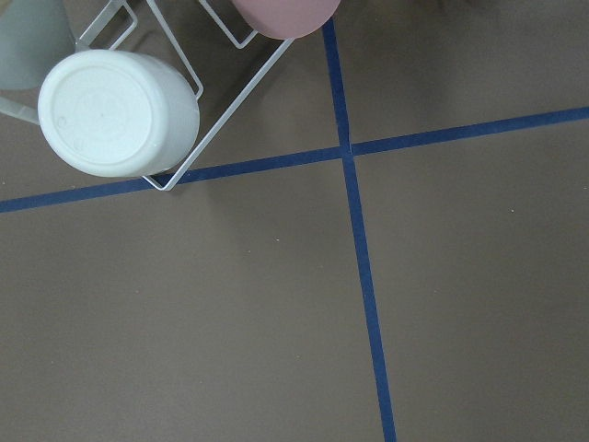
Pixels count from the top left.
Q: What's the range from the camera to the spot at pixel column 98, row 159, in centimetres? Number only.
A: 19.6
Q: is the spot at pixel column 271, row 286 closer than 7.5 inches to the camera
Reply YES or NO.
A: NO.
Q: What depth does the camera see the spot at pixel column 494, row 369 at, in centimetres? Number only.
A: 35.4
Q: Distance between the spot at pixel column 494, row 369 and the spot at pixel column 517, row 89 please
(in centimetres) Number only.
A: 22.9
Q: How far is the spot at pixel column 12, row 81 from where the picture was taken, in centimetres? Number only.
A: 25.2
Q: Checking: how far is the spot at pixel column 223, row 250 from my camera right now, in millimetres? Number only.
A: 357
